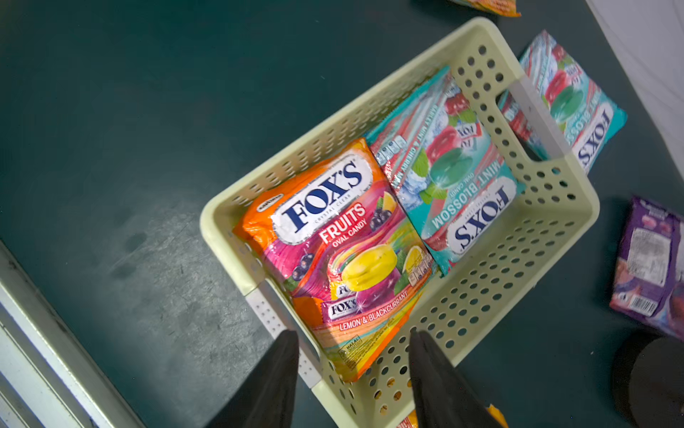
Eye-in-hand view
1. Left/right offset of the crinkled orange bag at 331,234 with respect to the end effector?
Close to 1.5 cm left.
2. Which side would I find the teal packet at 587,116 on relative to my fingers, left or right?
From what I can see, right.
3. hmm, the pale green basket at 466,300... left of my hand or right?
Right!
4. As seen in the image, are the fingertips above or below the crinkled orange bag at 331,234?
The fingertips appear below the crinkled orange bag at 331,234 in the image.
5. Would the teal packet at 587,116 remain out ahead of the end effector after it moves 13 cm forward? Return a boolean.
True
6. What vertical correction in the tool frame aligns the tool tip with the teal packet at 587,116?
Jog 5.2 cm up.
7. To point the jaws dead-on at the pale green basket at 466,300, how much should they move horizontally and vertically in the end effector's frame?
The gripper should go 12.1 cm right and 10.3 cm down.
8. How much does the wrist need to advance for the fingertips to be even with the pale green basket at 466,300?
That'd be 12.2 cm.
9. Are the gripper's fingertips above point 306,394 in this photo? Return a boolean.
True.
